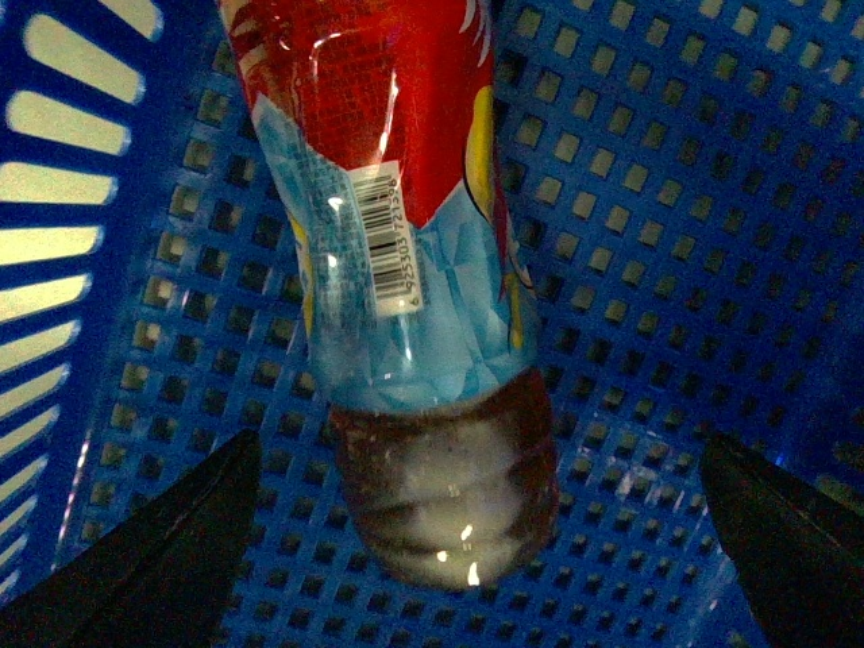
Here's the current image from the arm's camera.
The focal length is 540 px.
[request] To aim at the blue basket at (675, 243), where should the TCP go, across and up or down in cm?
[reply] 7.7 centimeters right, then 0.2 centimeters up
[request] Depth reading at the blue basket at (675, 243) in cm?
[reply] approx. 18.7 centimeters
